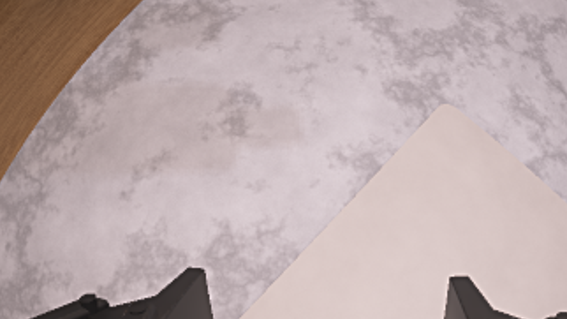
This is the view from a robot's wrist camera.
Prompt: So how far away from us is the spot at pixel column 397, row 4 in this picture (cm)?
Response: Estimated at 51.1 cm.

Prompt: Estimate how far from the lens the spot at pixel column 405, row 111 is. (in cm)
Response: That's 42.8 cm.

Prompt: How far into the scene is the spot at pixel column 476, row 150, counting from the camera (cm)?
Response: About 40.2 cm.

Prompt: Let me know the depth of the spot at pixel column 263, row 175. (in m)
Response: Estimated at 0.400 m.

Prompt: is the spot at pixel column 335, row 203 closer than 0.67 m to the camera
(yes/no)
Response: yes

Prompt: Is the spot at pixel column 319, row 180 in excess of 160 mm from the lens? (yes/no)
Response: yes

